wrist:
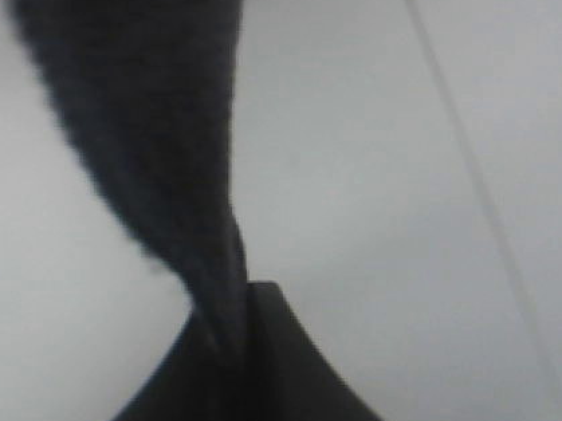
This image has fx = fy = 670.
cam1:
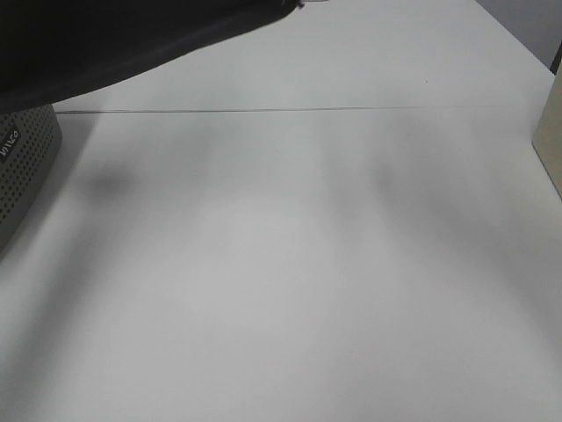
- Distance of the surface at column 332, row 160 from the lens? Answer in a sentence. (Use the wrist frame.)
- I'd estimate 17.7 inches.
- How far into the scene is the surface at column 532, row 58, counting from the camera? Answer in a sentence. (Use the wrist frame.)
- I'd estimate 20.0 inches.
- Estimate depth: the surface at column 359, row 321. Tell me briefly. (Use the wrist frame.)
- Roughly 18.0 inches.
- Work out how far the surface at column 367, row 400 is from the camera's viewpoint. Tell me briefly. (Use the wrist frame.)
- Somewhere near 18.0 inches.
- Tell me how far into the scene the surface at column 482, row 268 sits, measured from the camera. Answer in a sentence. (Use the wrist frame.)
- It's roughly 19.4 inches from the lens.
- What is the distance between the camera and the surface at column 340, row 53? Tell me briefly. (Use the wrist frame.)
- Roughly 17.9 inches from the viewpoint.
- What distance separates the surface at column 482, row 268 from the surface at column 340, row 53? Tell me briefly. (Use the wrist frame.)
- Best guess: 7.2 inches.
